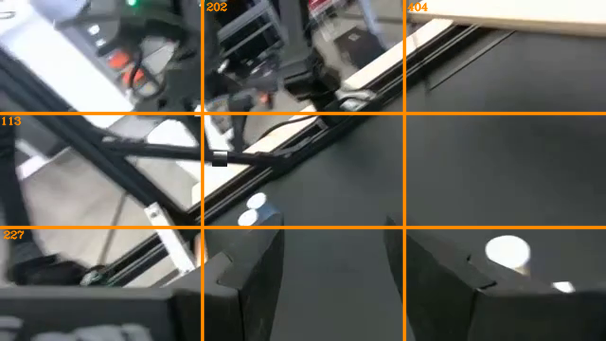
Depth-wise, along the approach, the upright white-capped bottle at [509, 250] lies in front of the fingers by 10.9 cm.
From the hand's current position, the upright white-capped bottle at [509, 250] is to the right.
